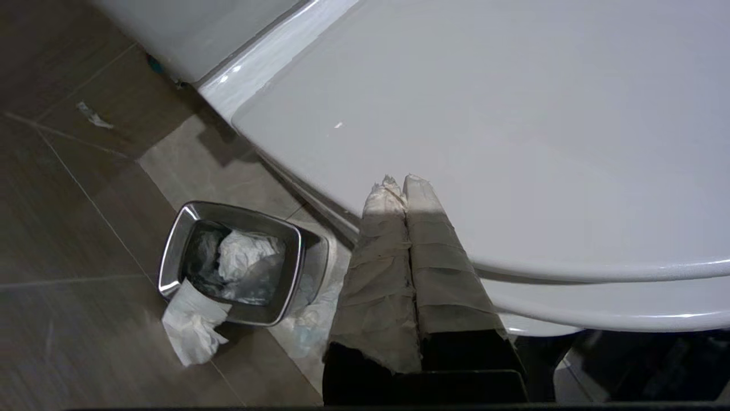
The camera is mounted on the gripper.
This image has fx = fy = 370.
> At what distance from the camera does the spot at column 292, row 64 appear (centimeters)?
Looks like 46.3 cm.
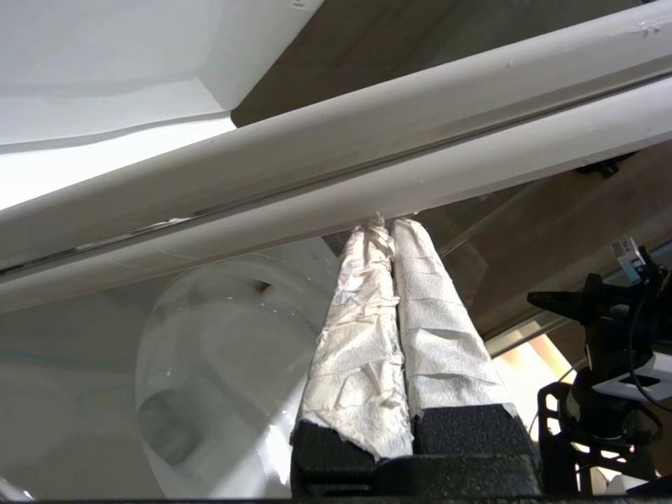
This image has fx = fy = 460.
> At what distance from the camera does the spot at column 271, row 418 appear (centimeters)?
Looks like 54.6 cm.
